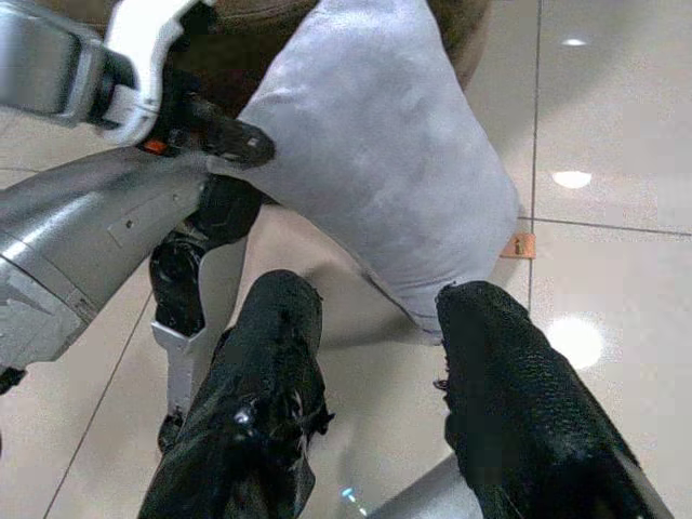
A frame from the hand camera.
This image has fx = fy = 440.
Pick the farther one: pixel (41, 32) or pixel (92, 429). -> Pixel (92, 429).
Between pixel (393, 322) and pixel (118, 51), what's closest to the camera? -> Pixel (118, 51).
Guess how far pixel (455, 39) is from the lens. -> 61.7cm.
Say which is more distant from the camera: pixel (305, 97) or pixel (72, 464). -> Pixel (72, 464).
